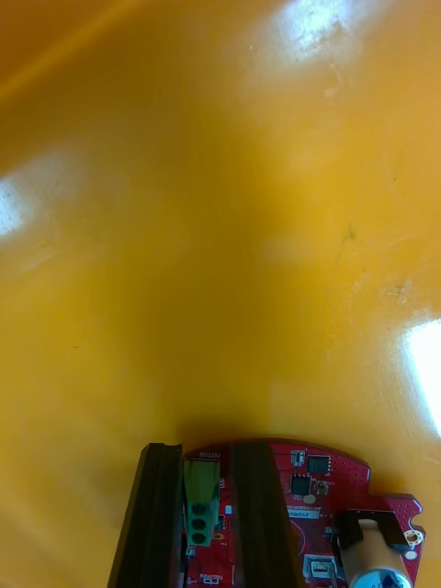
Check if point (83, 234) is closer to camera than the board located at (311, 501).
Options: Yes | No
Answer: Yes
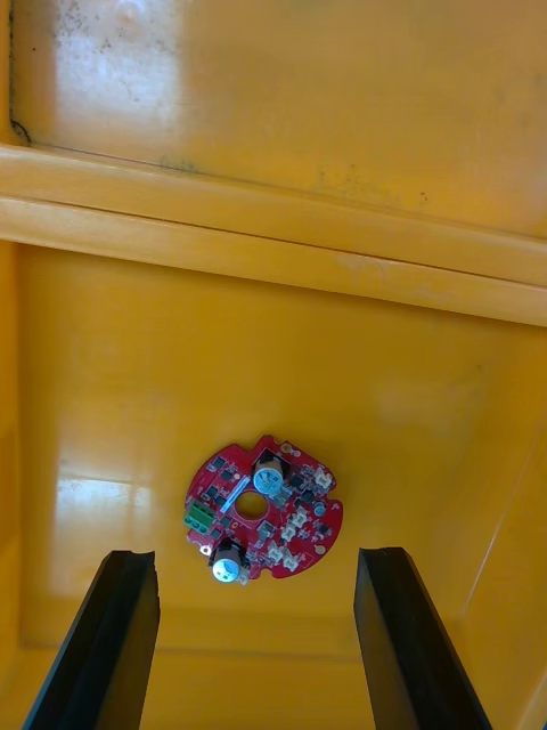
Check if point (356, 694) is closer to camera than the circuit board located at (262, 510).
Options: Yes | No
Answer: No
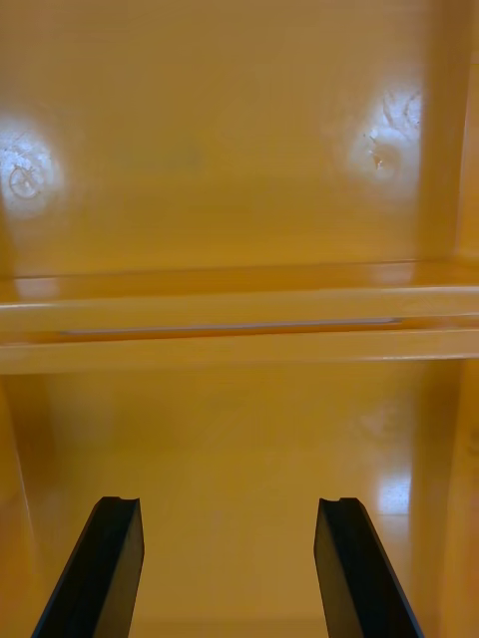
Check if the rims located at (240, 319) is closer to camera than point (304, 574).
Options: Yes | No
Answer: Yes
